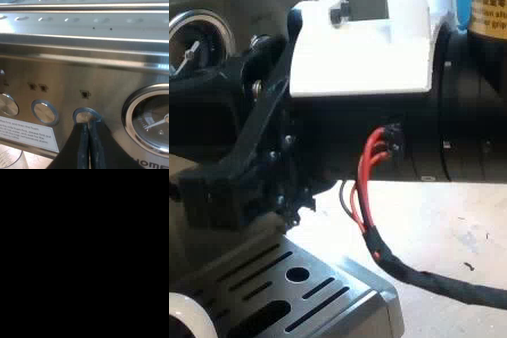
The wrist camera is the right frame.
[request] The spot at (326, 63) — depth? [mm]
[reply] 241 millimetres
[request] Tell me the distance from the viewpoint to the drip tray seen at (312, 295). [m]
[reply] 0.515 metres
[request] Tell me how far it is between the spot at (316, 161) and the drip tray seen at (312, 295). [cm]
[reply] 27.8 centimetres
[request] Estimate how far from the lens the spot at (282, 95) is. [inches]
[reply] 9.3 inches
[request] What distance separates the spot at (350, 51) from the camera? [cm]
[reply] 24.1 centimetres
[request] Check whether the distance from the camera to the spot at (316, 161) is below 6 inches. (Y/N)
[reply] N
